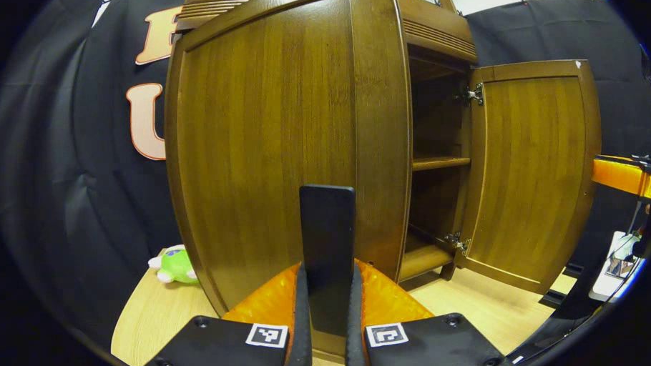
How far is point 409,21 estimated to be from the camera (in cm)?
28.0

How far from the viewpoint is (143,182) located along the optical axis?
64.5 centimetres

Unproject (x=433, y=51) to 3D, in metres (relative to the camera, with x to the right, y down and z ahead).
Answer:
(0.194, -0.259, 0.307)

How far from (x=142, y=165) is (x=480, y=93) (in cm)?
101.4

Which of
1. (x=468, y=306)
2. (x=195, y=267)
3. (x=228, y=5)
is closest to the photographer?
(x=228, y=5)

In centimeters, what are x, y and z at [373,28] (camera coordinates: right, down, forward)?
(3.3, -11.7, 11.8)

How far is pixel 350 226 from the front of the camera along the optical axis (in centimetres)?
10.9

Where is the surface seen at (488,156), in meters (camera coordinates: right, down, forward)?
(0.322, -0.051, 0.368)

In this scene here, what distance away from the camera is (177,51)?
0.654 ft

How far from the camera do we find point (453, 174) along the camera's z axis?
473 mm

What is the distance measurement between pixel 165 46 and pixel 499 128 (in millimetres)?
1031

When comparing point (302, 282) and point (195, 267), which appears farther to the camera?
point (195, 267)

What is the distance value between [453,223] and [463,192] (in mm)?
96

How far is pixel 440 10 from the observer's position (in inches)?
11.55

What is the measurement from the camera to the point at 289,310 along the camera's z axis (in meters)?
0.09

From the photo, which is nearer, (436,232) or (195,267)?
(195,267)

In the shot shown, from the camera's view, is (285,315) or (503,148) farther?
(503,148)

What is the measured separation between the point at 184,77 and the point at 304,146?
190 millimetres

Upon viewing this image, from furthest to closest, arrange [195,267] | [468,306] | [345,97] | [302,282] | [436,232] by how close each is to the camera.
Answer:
[436,232]
[468,306]
[195,267]
[345,97]
[302,282]

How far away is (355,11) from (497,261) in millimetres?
560

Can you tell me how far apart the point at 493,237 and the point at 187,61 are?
63.5 centimetres

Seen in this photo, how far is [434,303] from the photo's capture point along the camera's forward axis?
434 millimetres

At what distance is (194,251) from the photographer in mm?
275
